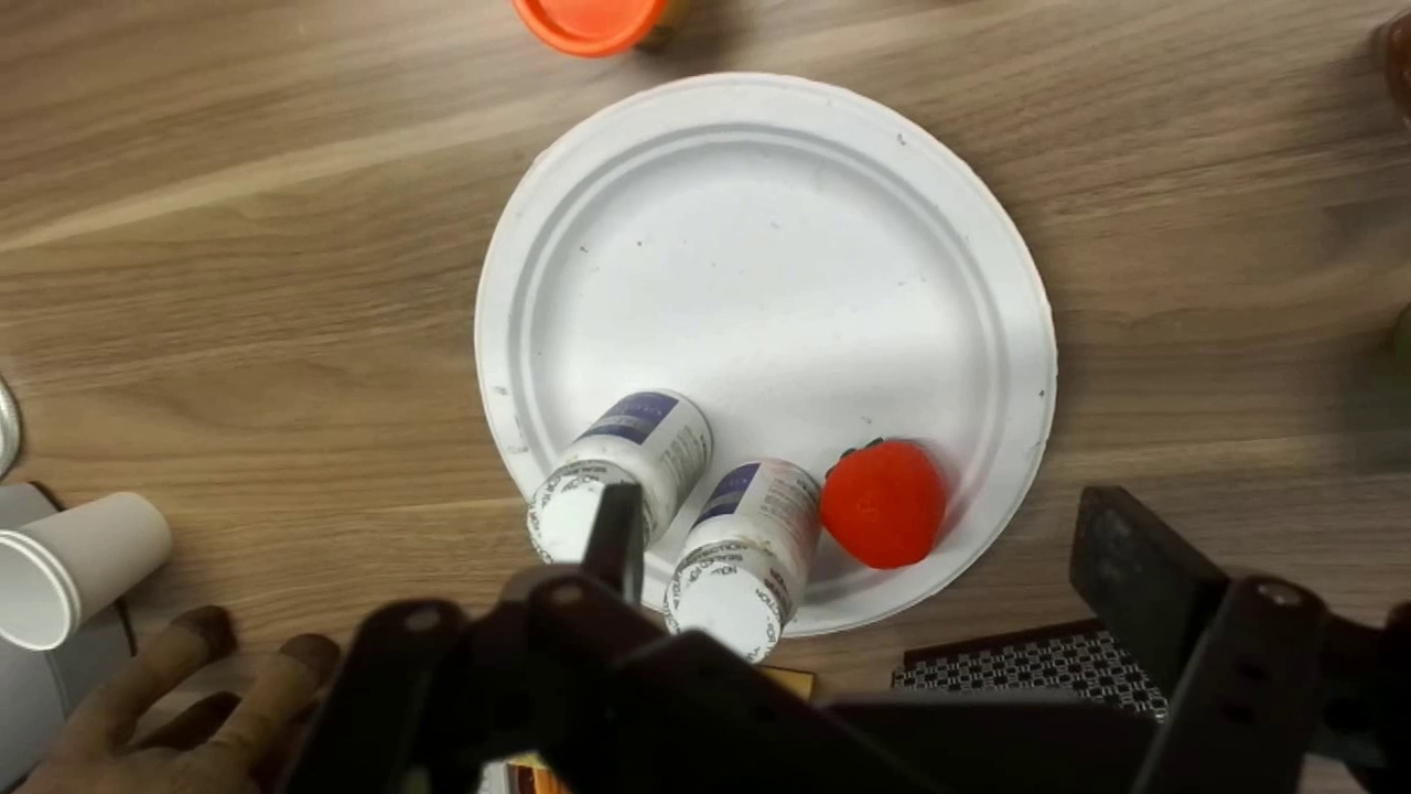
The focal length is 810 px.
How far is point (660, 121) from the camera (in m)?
0.278
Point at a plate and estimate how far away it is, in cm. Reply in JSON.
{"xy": [756, 257], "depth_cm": 30.3}
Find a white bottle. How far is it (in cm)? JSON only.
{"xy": [752, 542], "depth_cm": 26.8}
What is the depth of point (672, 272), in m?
0.313
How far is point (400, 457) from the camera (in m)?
0.376
